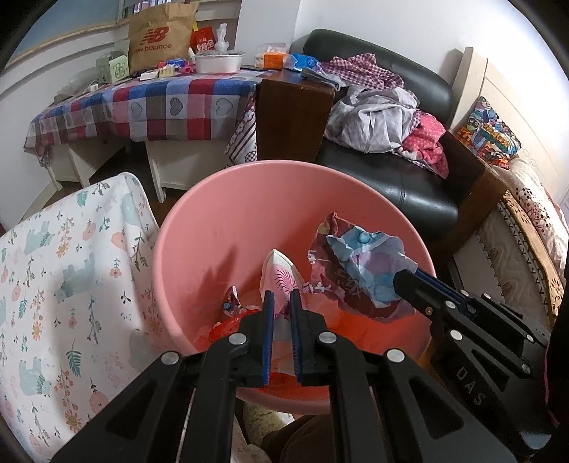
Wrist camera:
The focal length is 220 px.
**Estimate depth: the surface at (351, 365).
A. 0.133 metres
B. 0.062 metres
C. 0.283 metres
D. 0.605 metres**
B

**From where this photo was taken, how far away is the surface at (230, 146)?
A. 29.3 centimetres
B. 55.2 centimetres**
B

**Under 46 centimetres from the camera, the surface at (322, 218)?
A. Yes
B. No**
A

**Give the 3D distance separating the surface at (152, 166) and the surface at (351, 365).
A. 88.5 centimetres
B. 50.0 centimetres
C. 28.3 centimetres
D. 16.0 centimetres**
A

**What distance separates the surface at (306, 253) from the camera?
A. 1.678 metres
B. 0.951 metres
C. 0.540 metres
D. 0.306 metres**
D

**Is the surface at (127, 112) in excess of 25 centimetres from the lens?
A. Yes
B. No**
A

